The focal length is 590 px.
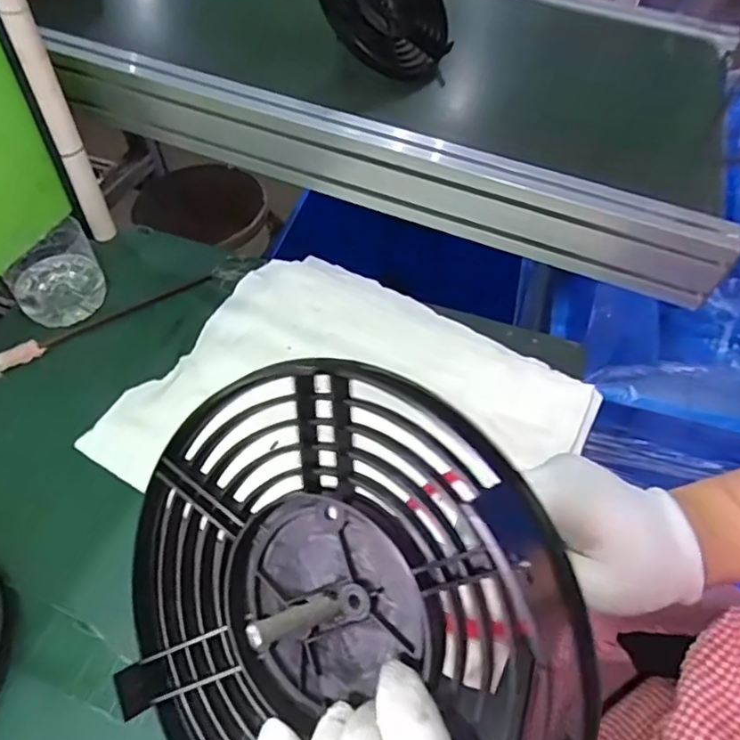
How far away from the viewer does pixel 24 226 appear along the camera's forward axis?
645 millimetres

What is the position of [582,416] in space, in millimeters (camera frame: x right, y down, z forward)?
(192, 40, 551)

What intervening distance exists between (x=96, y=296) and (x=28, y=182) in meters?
0.14

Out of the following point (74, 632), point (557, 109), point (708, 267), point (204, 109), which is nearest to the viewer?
point (74, 632)

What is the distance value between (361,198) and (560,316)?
255 mm

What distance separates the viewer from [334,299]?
2.097 ft

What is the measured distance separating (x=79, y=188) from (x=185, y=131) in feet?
0.45

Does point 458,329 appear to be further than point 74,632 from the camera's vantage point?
Yes

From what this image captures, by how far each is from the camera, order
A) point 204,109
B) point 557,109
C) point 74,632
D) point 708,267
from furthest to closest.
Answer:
point 557,109
point 204,109
point 708,267
point 74,632

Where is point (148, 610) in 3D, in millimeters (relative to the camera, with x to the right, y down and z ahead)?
(-98, 105, 265)

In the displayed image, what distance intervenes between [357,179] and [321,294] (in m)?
0.13

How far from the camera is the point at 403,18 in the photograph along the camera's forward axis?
26.42 inches

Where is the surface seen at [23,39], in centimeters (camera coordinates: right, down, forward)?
(-32.1, -30.6, 50.6)

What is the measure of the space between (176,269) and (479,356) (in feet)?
1.20

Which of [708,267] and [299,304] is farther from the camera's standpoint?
[299,304]

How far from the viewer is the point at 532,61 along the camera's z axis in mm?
944

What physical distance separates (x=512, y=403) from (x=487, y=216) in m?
0.19

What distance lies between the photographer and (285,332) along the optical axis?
605mm

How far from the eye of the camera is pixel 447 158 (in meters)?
0.57

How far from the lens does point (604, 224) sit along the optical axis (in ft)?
1.82

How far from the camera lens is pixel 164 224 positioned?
123.8cm

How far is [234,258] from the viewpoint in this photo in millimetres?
683

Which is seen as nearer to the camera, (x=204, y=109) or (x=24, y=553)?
(x=24, y=553)
